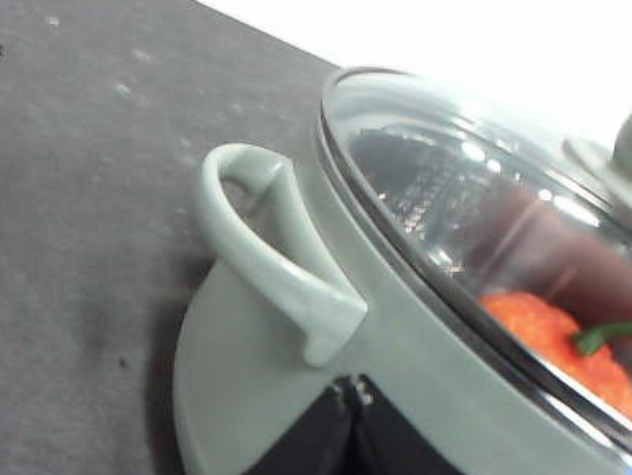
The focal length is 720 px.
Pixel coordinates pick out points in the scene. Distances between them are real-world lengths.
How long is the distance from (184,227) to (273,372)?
0.204 m

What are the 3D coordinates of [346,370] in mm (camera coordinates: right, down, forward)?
(8, 37, 196)

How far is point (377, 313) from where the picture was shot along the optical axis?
191 mm

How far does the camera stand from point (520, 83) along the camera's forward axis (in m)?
0.853

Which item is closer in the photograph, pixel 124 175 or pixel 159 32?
pixel 124 175

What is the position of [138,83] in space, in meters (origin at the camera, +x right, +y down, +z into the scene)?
(-0.126, -0.110, 0.524)

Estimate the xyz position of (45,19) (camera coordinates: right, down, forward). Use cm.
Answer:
(-19.3, -15.5, 53.1)

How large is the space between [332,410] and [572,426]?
0.277 feet

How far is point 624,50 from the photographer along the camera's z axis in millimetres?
839

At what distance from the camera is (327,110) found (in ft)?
0.821

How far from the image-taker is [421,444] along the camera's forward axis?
0.100 metres

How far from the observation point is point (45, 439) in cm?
25.9

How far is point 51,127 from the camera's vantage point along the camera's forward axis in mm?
422

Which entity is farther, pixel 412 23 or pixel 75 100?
pixel 412 23

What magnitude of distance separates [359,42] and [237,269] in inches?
25.91

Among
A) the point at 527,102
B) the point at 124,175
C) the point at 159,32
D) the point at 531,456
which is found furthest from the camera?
the point at 527,102

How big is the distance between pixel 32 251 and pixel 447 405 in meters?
0.223

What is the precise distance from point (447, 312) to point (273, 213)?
6.8 cm

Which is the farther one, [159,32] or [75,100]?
[159,32]

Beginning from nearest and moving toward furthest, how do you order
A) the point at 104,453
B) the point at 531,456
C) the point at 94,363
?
1. the point at 531,456
2. the point at 104,453
3. the point at 94,363

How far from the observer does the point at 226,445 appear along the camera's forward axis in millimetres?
234

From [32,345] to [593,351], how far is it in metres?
0.229

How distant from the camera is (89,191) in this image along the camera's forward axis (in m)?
0.390
